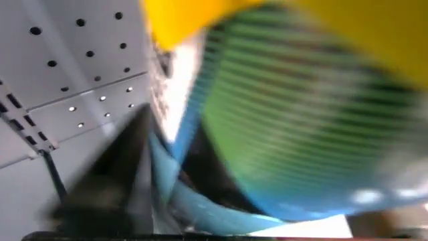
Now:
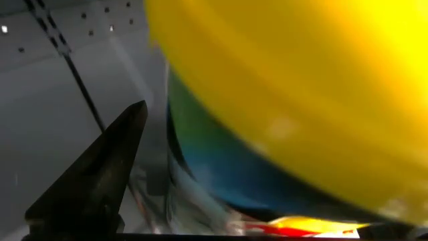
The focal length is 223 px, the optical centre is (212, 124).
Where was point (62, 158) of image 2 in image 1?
out of view
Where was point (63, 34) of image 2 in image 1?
[43, 131]
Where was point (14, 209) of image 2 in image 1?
out of view
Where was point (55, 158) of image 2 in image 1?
out of view
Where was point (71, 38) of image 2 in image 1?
[55, 133]
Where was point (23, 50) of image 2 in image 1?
out of view
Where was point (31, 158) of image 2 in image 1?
out of view
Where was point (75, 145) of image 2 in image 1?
out of view
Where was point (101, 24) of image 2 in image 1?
[94, 113]
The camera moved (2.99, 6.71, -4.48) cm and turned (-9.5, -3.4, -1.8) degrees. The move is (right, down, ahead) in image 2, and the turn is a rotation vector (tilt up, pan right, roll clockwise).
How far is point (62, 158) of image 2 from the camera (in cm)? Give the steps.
In image 1: out of view, so can't triangulate
Depth ≈ 18.9 cm
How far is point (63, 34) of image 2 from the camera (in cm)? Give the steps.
In image 1: (43, 131)
Lens distortion: small
Without the rotation = (43, 131) rotated by (9.5, 3.4, 1.8) degrees = (62, 89)
Shift in y = 89 − 34 = 55 px
Pixels from centre = 89 − 124 = -35 px
Depth = (focal length × move down − pixels from centre × move ahead) / shift = (223 × 6.71 − (-35) × (-4.48)) / 55 = (1496.33 − 156.8) / 55 = 1339.53 / 55 = 24.4 cm
